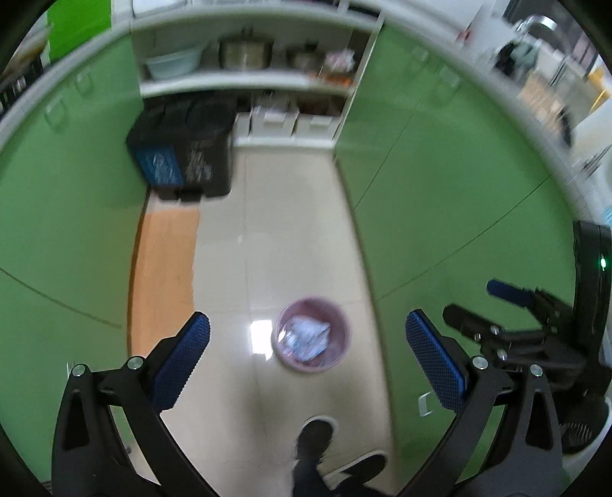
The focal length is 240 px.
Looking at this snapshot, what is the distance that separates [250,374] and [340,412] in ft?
1.154

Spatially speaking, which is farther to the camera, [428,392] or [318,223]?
[318,223]

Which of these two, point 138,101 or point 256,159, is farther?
point 256,159

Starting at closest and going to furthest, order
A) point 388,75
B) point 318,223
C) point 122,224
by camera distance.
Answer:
1. point 388,75
2. point 122,224
3. point 318,223

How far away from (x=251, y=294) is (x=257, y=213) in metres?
0.356

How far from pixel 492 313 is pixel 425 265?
0.243m

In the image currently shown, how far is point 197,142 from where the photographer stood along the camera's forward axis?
66.9cm

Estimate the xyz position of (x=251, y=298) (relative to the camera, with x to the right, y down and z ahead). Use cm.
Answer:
(-19.3, 18.4, 81.9)

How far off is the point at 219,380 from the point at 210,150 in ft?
2.597

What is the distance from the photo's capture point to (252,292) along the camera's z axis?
0.828 m

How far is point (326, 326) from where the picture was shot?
0.722 metres

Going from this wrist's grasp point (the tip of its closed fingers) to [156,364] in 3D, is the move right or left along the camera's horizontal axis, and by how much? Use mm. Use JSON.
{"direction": "left", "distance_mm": 54}

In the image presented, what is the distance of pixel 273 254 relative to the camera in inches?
35.90

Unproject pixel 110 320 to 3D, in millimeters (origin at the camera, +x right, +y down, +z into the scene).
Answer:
(-632, 237, 539)

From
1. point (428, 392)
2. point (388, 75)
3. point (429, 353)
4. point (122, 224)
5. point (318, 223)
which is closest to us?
point (429, 353)

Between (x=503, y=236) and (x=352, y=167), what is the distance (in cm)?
76.6

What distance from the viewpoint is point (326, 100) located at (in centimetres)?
108.2

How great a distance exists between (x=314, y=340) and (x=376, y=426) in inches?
17.80

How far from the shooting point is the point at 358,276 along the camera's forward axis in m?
0.937

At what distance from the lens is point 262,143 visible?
108.2 centimetres

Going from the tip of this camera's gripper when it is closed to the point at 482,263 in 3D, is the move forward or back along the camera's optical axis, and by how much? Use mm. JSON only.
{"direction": "forward", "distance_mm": 242}

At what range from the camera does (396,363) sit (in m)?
0.684

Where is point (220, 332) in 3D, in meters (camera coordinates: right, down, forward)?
(-0.295, 0.295, 0.742)

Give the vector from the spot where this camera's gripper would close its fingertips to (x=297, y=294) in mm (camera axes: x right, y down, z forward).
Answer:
(-27, 140, 727)

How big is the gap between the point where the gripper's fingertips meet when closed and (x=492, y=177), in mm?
442

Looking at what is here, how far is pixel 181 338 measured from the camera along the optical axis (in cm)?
8.2

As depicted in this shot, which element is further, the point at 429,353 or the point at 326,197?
the point at 326,197
